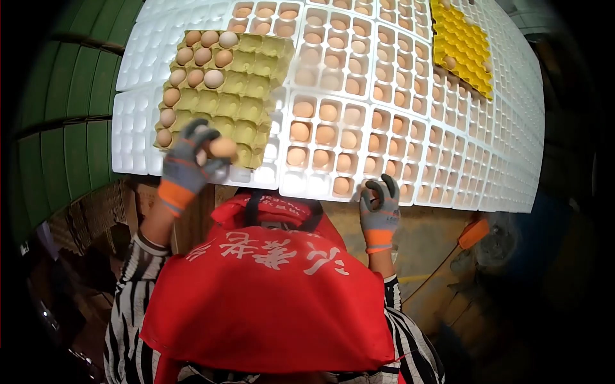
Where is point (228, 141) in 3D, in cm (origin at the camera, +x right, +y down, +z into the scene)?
(-13.9, -7.8, 31.5)

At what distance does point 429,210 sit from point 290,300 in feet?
6.174

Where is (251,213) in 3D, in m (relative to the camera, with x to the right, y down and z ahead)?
(-0.111, 0.054, 0.371)

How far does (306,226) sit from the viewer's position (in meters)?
0.386

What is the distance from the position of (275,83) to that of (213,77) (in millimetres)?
134

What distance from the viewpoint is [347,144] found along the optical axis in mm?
456

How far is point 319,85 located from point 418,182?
0.368m

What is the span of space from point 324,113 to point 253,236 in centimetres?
32.6

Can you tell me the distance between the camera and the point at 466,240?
5.677ft

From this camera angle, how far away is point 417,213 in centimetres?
158.0

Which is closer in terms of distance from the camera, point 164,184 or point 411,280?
point 164,184

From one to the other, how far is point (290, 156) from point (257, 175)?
0.313 ft

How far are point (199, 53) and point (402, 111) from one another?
1.625ft

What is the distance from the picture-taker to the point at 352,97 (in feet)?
1.346

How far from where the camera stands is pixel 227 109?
37.3cm

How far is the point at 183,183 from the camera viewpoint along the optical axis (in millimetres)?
251

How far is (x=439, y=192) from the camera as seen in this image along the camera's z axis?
525 millimetres

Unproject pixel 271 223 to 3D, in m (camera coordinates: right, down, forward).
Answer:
(-0.067, 0.069, 0.352)

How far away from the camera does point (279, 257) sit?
0.242 m
